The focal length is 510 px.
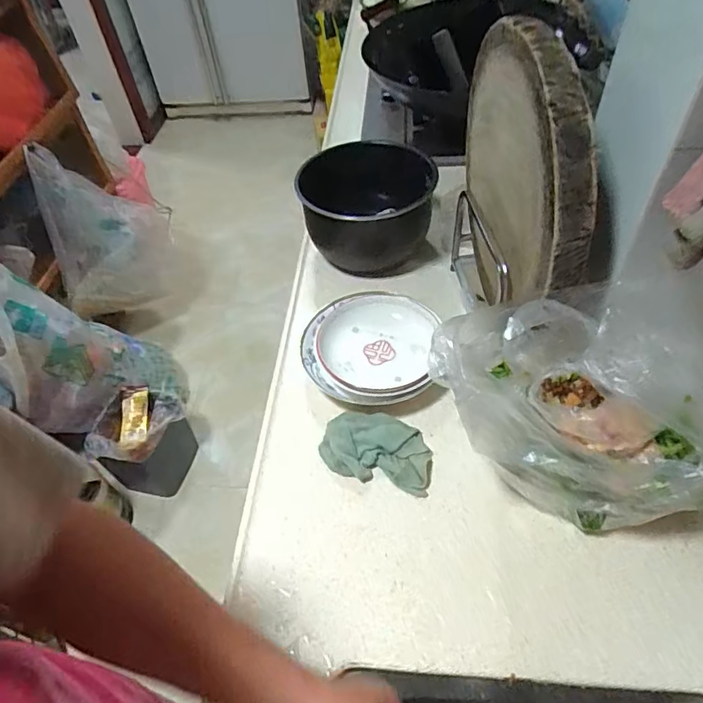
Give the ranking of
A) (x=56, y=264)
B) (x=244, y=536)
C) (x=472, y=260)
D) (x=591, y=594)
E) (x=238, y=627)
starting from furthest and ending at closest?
(x=56, y=264) > (x=472, y=260) > (x=244, y=536) > (x=591, y=594) > (x=238, y=627)

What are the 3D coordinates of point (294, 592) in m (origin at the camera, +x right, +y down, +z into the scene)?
(-0.063, 0.267, 0.563)

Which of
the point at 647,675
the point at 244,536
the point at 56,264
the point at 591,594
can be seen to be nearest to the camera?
the point at 647,675

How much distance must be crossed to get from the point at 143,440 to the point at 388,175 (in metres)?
0.974

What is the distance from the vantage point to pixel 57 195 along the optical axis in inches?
57.67

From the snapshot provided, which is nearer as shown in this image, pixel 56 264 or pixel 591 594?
pixel 591 594

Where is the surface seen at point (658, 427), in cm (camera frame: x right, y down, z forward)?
(31.5, 7.8, 52.2)

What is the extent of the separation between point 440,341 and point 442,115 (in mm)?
920

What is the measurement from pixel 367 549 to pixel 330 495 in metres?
0.081

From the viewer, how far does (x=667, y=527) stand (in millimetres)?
580

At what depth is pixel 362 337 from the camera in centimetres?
76.7

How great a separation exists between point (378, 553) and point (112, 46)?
240.6 centimetres

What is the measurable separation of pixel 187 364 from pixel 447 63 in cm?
137.5

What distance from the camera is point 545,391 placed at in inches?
23.41

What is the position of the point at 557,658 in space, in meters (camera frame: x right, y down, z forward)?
(0.203, 0.303, 0.501)

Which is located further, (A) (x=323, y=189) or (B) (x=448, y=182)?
(B) (x=448, y=182)

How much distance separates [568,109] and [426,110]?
2.551 ft

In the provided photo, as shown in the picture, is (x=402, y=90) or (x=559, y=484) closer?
(x=559, y=484)

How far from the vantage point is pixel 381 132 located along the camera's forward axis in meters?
1.449

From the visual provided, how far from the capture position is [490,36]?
621mm

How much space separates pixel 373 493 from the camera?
631 mm

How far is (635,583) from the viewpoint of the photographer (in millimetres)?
550

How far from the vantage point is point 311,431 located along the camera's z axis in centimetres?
68.5
